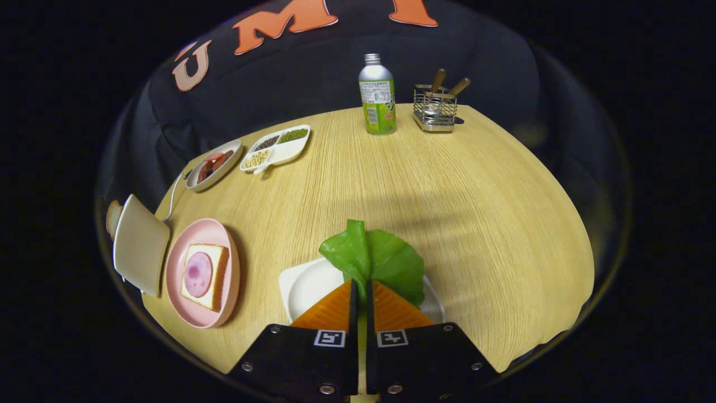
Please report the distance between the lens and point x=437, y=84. 21.0 centimeters
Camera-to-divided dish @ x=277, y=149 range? 34.1 centimeters
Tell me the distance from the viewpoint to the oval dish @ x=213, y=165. 36.8 centimeters
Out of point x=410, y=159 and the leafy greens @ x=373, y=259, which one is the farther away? Point x=410, y=159
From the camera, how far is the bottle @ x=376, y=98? 25.9 centimeters
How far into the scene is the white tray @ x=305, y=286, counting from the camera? 16.6 centimeters
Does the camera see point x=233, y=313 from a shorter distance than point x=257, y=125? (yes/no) Yes
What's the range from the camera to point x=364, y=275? 13.8 centimeters
